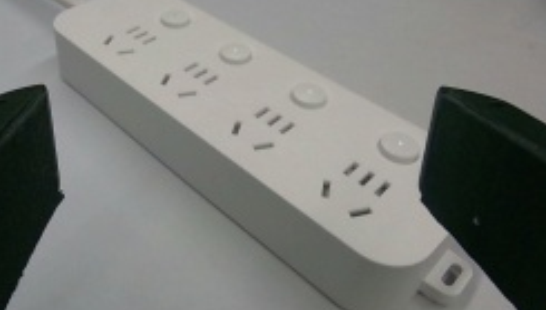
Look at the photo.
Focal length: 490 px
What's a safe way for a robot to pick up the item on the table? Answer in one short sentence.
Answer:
Grip the power strip across its narrow sides, keeping clear of the socket slots and not pulling on the cord.
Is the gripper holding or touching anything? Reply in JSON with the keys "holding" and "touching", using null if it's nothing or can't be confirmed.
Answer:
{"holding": null, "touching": null}
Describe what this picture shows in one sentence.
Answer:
A white power strip with four sets of sockets and four round buttons lies on a pale surface, with two dark gripper fingers at the sides of the view.
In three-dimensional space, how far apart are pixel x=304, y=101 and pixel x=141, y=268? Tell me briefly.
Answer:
roughly 9.3 centimetres
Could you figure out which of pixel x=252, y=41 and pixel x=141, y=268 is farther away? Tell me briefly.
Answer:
Looks like pixel x=252, y=41.
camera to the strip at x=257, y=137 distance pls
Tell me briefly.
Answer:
18.7 centimetres or so.
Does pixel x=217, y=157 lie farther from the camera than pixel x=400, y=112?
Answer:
no
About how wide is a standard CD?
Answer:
About 12 cm
